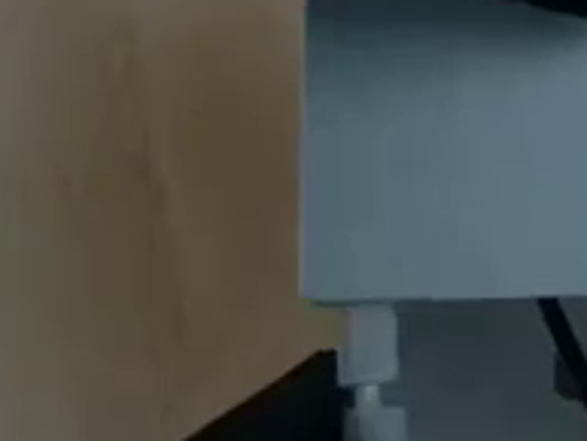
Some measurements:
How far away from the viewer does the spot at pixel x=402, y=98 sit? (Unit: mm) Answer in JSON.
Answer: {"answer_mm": 89}
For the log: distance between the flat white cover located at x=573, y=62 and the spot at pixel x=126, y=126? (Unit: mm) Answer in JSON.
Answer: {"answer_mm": 92}
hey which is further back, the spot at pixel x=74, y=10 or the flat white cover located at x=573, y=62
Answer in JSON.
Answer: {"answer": "spot at pixel x=74, y=10"}
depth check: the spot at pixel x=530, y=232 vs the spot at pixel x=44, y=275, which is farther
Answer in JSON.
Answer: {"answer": "spot at pixel x=44, y=275"}
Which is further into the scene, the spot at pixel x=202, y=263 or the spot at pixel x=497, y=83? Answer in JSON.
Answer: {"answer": "spot at pixel x=202, y=263"}
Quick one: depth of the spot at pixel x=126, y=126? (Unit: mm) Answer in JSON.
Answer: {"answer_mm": 162}
